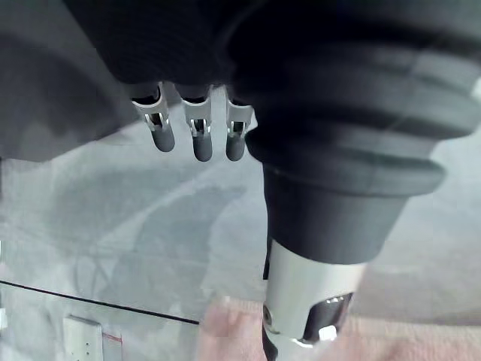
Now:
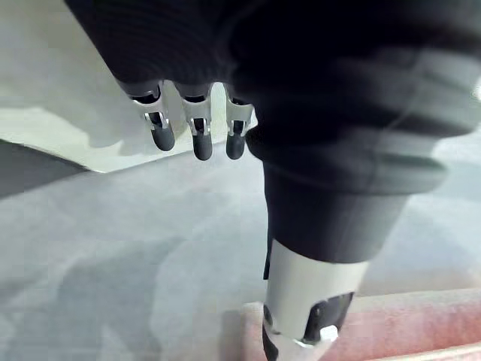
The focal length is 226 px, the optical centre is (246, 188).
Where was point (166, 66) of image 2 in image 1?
on the gripper
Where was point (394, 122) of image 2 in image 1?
on the gripper
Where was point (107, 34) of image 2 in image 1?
on the gripper
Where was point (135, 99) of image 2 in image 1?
on the gripper
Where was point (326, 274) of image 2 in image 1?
on the gripper
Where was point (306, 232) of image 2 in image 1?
on the gripper
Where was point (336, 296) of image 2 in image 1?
on the gripper
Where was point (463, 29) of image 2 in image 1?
on the gripper
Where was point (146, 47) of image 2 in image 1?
on the gripper
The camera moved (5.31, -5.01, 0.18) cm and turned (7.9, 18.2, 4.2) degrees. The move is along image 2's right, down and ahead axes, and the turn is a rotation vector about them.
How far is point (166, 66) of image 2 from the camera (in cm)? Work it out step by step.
In image 1: it moves with the camera, so can't triangulate
Estimated depth ≈ 7.1 cm
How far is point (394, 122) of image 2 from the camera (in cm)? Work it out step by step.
In image 1: it moves with the camera, so can't triangulate
Estimated depth ≈ 4.7 cm
